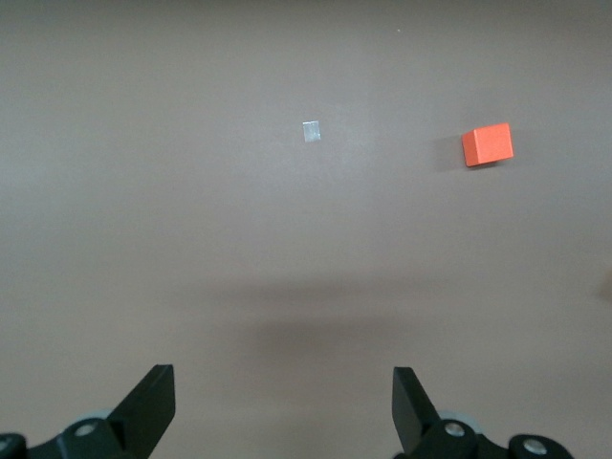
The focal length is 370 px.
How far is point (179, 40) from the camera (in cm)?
56.1
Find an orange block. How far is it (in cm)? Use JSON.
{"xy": [488, 143], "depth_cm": 51.8}
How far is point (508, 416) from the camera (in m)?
0.595
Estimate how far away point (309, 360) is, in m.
0.600
